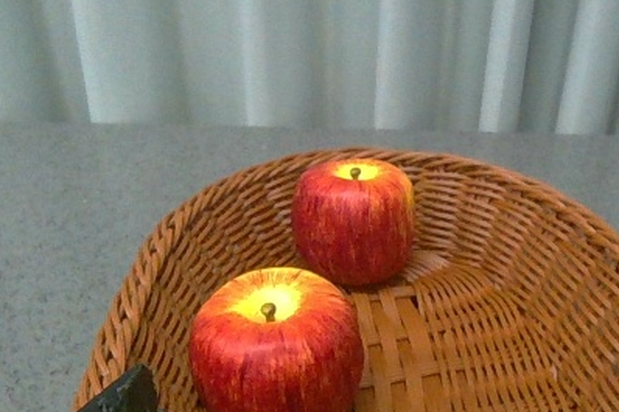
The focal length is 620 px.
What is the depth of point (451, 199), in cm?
38.8
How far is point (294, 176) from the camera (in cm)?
38.8
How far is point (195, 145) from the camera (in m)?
0.595
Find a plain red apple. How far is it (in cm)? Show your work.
Position in the image: (276, 349)
Endpoints: (190, 356), (363, 356)
Size in pixels = 363 - 190 = 173 px
True size ~ 6.9 cm
Depth = focal length * true size / size in pixels = 620 * 6.9 / 173 = 24.7 cm
